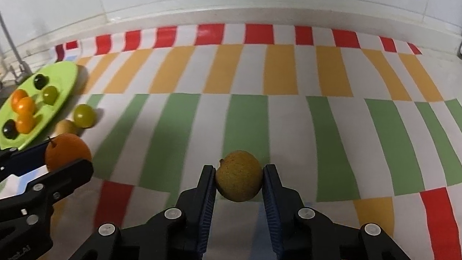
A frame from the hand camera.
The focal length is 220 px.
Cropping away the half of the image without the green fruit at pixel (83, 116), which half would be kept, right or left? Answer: Left.
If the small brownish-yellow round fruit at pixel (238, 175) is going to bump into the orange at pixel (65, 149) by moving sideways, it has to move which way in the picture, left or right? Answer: Left.
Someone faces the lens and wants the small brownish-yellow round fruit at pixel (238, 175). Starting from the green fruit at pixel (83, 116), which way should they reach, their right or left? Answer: Left.
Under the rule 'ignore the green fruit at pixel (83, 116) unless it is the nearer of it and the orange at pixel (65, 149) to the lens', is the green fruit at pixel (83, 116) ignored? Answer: Yes.
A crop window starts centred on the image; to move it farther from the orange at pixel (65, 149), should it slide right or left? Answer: Right.
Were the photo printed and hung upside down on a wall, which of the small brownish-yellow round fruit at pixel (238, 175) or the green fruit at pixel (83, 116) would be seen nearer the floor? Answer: The green fruit.
